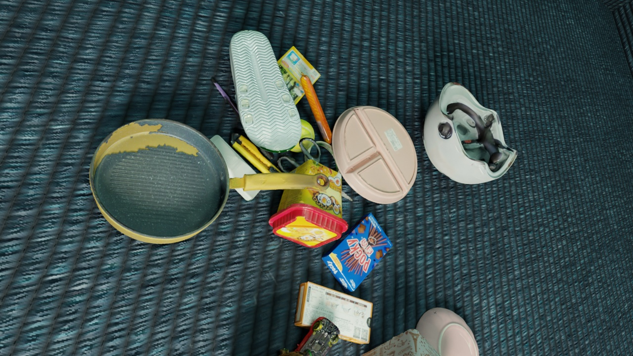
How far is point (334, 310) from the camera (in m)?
0.80
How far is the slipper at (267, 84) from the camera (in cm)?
84.5
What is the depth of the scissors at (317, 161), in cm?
87.7
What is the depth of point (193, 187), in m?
0.66
